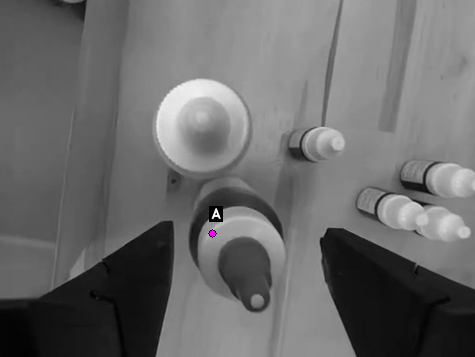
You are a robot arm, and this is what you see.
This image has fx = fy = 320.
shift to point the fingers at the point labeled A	13 mm left, 8 mm up.
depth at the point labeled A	96 mm.
